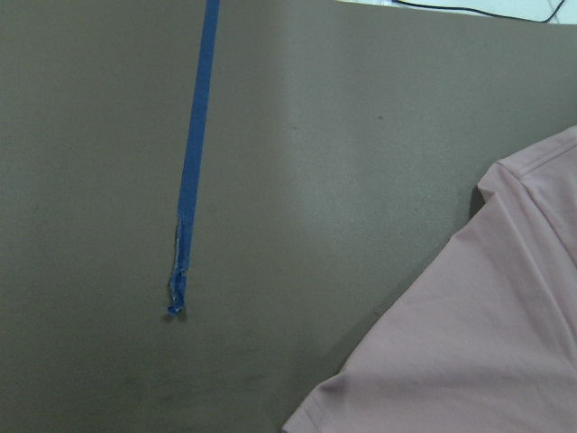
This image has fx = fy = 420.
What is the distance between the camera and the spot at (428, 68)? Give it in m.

approx. 0.312 meters

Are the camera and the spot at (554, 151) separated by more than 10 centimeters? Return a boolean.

true

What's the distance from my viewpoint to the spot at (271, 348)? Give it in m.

approx. 0.210 meters

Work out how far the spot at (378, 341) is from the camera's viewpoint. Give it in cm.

approx. 21.5 centimeters

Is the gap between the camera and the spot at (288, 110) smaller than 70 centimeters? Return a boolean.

true

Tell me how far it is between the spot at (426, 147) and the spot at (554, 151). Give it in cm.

approx. 9.3 centimeters

